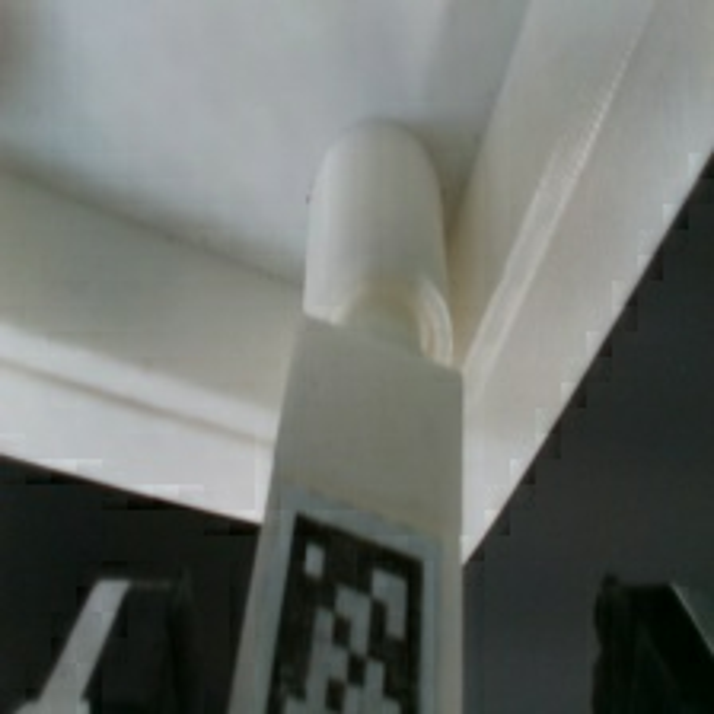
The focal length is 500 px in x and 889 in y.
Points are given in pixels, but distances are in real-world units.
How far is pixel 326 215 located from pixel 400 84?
0.075 ft

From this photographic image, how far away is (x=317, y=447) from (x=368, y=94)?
0.05m

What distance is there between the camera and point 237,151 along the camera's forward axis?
0.381 ft

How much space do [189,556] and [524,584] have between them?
140mm

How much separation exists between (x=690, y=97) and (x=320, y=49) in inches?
2.69

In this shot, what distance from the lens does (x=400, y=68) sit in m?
0.11

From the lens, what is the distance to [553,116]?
0.09 metres

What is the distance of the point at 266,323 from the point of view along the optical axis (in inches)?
4.96

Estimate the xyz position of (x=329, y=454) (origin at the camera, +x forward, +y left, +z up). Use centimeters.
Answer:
(8.1, 0.5, -0.9)

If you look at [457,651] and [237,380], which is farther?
[237,380]

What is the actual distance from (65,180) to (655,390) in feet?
0.56

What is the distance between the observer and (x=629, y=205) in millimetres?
93

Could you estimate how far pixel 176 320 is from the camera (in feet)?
0.39

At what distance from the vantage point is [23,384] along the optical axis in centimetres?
11.2

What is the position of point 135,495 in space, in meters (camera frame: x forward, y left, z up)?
(0.182, 0.082, -0.029)

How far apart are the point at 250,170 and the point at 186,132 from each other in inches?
0.57

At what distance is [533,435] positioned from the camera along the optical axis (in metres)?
0.12

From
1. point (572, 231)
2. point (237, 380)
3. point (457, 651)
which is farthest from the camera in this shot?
point (237, 380)

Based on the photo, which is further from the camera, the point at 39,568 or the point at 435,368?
the point at 39,568

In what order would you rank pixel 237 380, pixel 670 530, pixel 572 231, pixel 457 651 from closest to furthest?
1. pixel 457 651
2. pixel 572 231
3. pixel 237 380
4. pixel 670 530

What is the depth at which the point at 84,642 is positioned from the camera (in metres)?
0.07

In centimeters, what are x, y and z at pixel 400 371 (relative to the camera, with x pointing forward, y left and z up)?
(8.9, -0.7, -0.2)

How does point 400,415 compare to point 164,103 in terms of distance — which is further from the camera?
point 164,103
